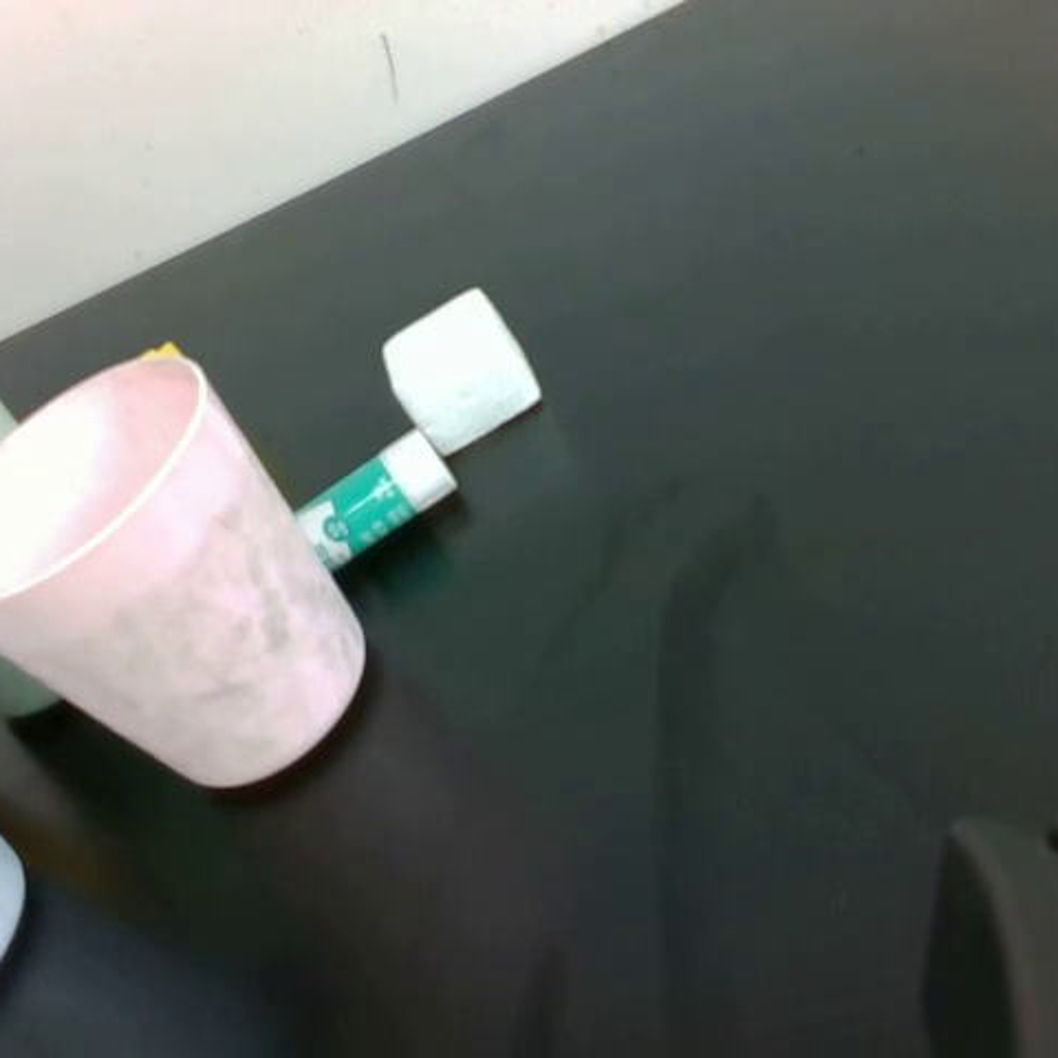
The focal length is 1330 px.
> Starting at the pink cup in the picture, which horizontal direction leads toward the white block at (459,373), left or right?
Right
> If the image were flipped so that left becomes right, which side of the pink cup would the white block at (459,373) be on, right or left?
Left
